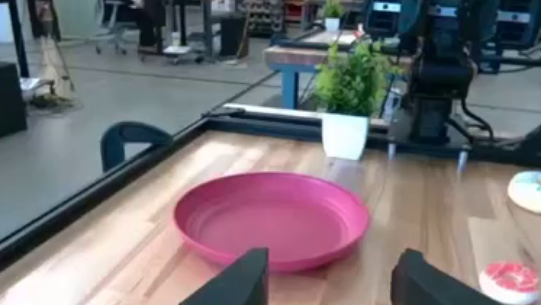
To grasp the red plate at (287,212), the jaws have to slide left.
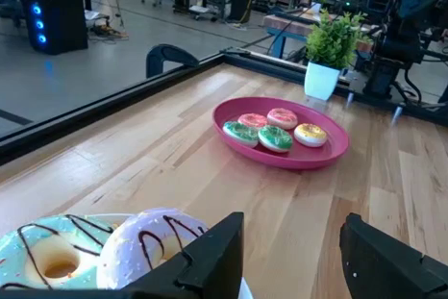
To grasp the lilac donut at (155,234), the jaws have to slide left.
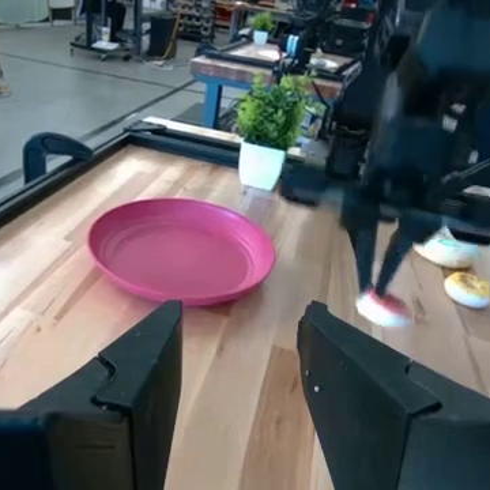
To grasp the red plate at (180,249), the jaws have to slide left.
